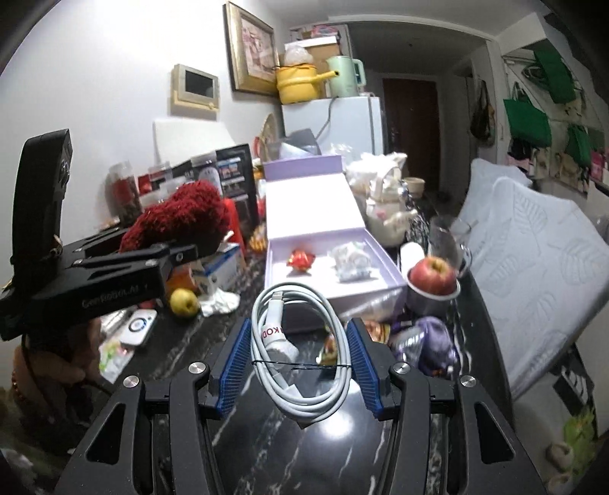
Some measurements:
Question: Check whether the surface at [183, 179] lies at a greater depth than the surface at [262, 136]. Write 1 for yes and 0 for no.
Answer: 0

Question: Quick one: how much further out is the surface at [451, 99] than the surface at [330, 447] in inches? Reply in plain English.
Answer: From the camera, the surface at [451, 99] is more distant than the surface at [330, 447] by 82.6 inches.

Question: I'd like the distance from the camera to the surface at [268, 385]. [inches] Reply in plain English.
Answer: From the lens, the surface at [268, 385] is about 3.9 inches away.

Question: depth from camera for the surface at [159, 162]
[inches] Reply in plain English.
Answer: The depth at the surface at [159, 162] is 20.6 inches.

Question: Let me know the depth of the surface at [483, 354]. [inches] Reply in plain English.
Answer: In camera coordinates, the surface at [483, 354] has a depth of 9.8 inches.

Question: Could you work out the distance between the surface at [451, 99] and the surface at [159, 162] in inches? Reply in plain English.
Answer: Taking depth into account, the surface at [451, 99] and the surface at [159, 162] are 148.3 inches apart.

